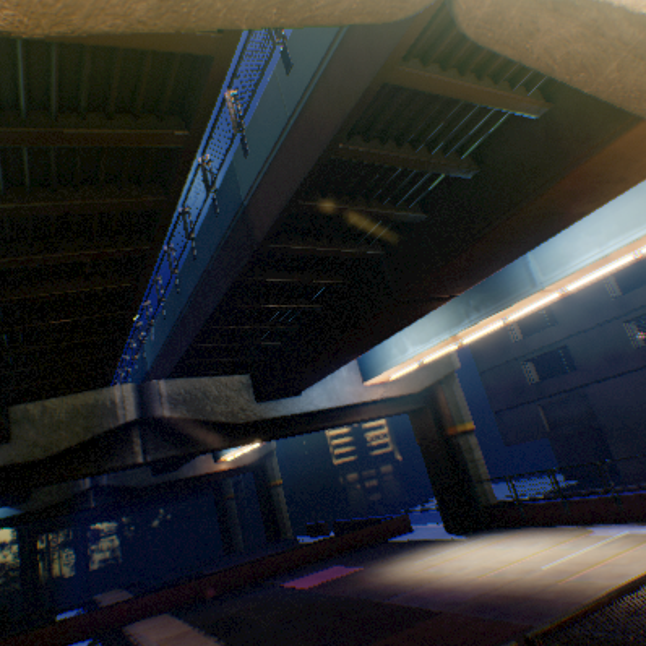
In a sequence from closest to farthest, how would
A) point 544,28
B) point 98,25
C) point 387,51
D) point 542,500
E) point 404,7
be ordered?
point 98,25 < point 404,7 < point 544,28 < point 387,51 < point 542,500

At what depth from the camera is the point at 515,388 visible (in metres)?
36.6

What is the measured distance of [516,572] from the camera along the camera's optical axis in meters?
16.2

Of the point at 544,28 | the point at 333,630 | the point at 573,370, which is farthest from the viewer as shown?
the point at 573,370

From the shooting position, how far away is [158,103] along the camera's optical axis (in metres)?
7.33

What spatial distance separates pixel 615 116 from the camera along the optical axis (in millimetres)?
8113

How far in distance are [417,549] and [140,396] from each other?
14262 millimetres

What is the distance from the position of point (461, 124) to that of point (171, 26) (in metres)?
7.25

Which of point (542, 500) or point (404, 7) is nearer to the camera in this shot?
point (404, 7)

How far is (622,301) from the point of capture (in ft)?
97.8

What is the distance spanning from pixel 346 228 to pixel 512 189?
3977mm

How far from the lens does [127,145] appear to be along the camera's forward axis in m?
7.36

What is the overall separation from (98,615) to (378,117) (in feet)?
79.2

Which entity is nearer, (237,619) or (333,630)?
(333,630)

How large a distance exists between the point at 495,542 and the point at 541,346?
54.6ft

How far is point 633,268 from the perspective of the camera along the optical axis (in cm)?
2991

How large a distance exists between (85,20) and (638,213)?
13.8 meters

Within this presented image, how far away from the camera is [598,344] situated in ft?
103

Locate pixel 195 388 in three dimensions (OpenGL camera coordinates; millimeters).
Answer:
(-5190, -2657, -20720)

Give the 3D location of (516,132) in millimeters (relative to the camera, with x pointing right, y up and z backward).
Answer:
(3507, 3479, -9638)

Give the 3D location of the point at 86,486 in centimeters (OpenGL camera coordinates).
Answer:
(-1891, -1301, -4058)

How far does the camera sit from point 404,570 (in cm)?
2029
